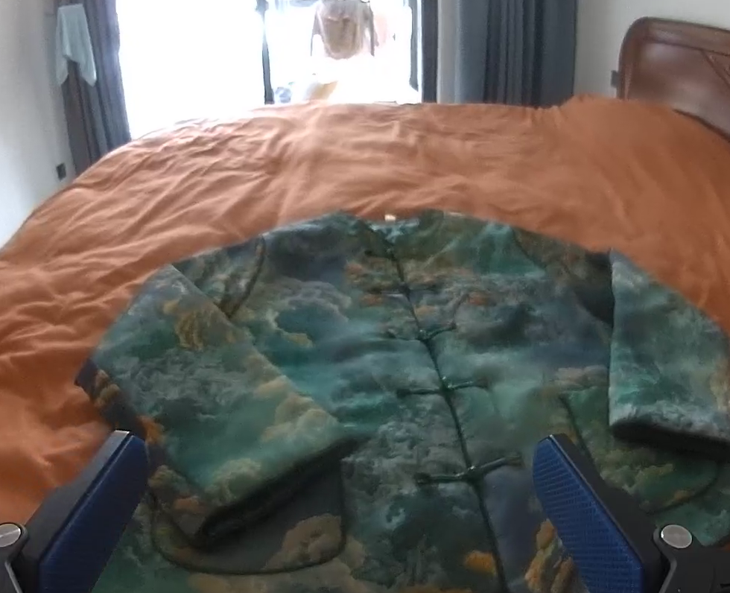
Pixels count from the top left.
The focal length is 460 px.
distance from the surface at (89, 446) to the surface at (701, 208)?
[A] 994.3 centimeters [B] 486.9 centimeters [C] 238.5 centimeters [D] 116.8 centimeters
[D] 116.8 centimeters
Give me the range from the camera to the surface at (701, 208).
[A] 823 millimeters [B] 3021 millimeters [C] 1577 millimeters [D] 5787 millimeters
[A] 823 millimeters
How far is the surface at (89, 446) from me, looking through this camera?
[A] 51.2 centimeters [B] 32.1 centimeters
[B] 32.1 centimeters
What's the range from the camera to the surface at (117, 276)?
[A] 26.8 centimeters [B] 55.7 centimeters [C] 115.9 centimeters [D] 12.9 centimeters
[B] 55.7 centimeters
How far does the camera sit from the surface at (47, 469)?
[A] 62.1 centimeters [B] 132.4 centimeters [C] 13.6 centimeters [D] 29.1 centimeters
[D] 29.1 centimeters
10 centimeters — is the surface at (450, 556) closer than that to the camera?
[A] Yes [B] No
[B] No
